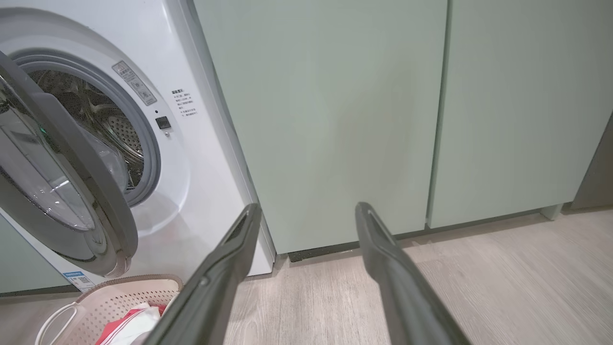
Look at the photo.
Straight-line distance, pixel (501, 14) to the steel drum seen at (117, 132): 803 millimetres.
From the viewpoint of this photo, the steel drum seen at (117, 132) is 506 millimetres away.
Of pixel (534, 311) and pixel (550, 24), the one farther from the camera is pixel (534, 311).
The distance between the camera and pixel (501, 14) comes out to 400 millimetres.
The Euclidean distance from pixel (149, 77) to pixel (534, 311) measures 929 millimetres.
